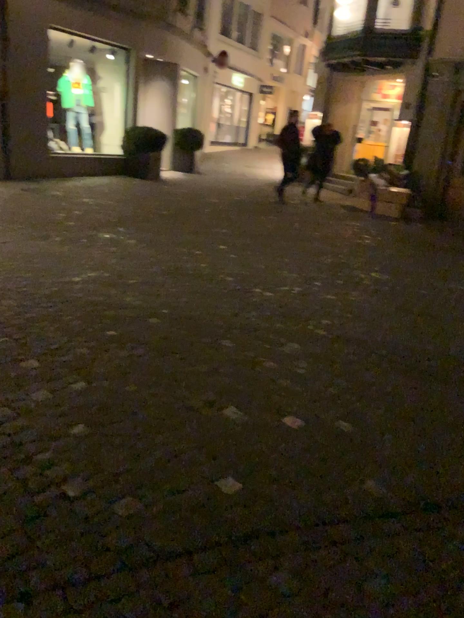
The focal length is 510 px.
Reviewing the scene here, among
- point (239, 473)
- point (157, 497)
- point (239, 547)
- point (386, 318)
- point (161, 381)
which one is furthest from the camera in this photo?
point (386, 318)

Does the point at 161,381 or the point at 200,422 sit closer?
the point at 200,422

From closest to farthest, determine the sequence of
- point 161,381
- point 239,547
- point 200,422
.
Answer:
point 239,547
point 200,422
point 161,381

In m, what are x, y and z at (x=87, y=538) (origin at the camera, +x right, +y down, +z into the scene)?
(-0.49, 0.80, 1.75)

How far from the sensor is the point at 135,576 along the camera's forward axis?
1.63 meters

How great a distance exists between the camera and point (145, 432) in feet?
7.77

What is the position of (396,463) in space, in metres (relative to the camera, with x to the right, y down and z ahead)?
(0.77, 0.75, 2.39)

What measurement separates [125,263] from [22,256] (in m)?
0.94

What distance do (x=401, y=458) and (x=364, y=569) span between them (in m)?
0.78

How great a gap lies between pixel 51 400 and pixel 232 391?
939mm

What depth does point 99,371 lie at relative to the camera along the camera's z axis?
2852mm

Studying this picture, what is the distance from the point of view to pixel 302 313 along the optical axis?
13.6 feet

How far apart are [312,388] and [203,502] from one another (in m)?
1.18

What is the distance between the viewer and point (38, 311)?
3.56 meters

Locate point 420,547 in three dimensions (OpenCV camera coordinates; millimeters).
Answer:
(695, 903, 1889)

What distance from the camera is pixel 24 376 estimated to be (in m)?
2.70

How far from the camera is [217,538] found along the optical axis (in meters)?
1.82

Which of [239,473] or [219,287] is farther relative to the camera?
[219,287]

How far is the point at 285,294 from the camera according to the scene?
457 cm

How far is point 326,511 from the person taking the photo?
2.04 meters

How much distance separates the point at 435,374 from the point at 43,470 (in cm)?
249

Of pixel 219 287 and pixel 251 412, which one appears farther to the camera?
pixel 219 287

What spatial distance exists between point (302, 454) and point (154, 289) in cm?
230
